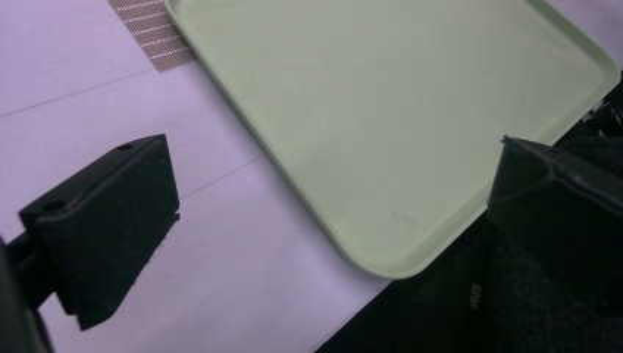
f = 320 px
Query: depth from camera for the spot at (335, 127)
Result: About 22.2cm.
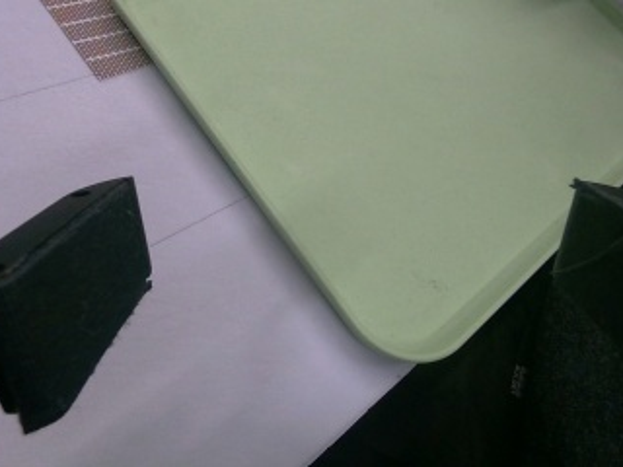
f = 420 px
Query: depth from camera for the white bench at (203, 388)
Result: About 15.9cm.
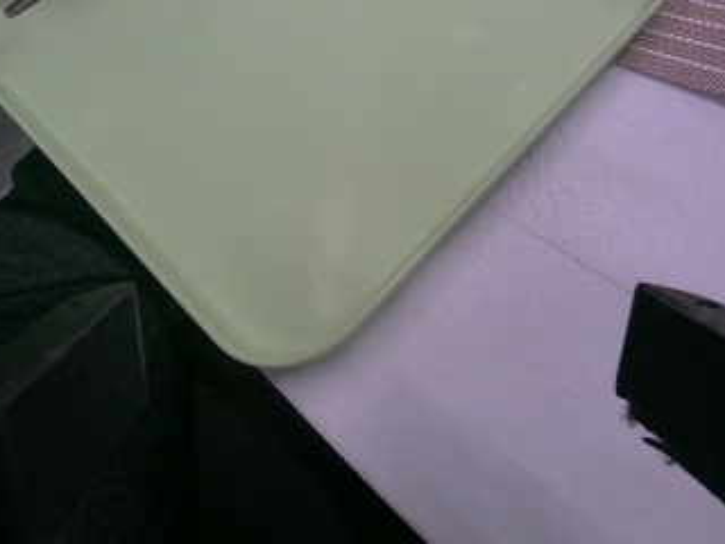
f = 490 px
Query: depth from camera for the spot at (635, 259)
Result: About 18.3cm.
